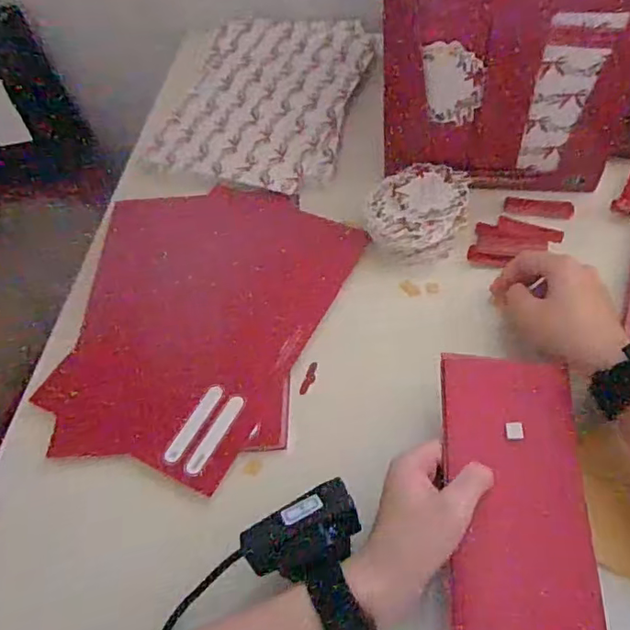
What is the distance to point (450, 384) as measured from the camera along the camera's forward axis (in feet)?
1.186

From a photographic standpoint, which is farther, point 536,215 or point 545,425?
point 536,215

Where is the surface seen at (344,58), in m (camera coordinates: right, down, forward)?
(0.036, -0.291, 0.638)

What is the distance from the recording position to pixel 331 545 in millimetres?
308

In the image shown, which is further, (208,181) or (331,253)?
(208,181)

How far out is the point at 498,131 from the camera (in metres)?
0.462

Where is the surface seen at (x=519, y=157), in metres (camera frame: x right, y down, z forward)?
(0.184, -0.141, 0.483)

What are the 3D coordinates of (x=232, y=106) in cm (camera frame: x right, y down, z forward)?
(-8.5, -22.0, 60.6)

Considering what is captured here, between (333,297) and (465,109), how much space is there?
0.191 m

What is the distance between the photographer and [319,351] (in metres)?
0.442

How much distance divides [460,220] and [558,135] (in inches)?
4.32

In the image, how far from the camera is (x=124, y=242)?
0.513 meters

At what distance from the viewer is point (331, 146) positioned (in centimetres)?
56.4

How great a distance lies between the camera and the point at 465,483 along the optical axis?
0.331 m

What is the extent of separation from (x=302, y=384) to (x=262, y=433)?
0.049 m

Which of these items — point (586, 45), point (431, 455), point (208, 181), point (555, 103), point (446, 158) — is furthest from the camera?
point (208, 181)

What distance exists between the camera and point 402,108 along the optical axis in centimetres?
46.6

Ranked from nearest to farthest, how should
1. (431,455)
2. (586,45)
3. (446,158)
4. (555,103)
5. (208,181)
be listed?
(431,455) < (586,45) < (555,103) < (446,158) < (208,181)

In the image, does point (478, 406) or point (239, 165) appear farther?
point (239, 165)

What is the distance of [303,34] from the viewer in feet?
2.193

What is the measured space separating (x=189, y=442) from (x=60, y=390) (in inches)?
4.37

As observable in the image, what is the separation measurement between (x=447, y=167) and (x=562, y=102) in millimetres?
107

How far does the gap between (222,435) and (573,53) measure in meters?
0.387
